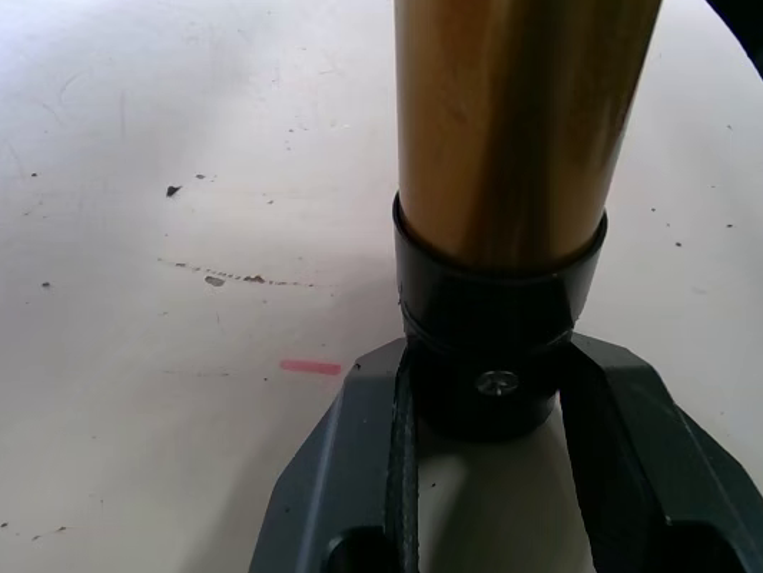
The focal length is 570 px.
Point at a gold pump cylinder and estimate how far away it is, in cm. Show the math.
Position in the image: (484, 128)
Endpoints: (398, 113), (627, 113)
Span in the image = 627 - 398 = 229 px
Physical span ≈ 2.5 cm
Distance = focal length * physical span / span in the image = 570 * 2.5 / 229 = 6.2 cm
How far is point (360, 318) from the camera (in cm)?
11.6
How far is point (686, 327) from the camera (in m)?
0.123
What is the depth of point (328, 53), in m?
0.200
